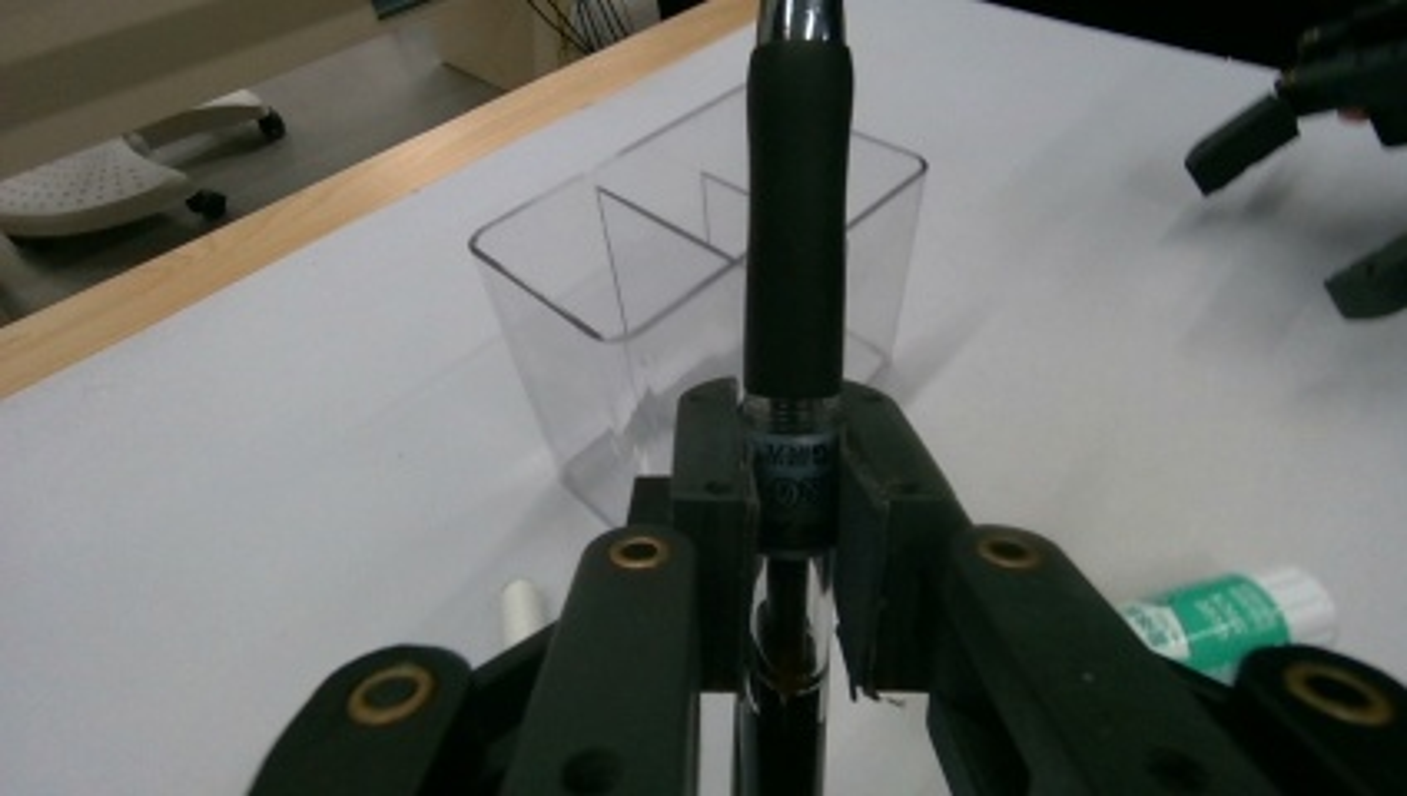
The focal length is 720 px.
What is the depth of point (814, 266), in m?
0.082
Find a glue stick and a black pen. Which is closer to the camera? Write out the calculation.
Glue stick: pixel (1239, 611), depth ≈ 18.3 cm
Black pen: pixel (798, 71), depth ≈ 7.6 cm
Depths: 7.6 < 18.3
Closer: black pen
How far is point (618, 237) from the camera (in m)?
0.226
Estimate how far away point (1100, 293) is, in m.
0.302
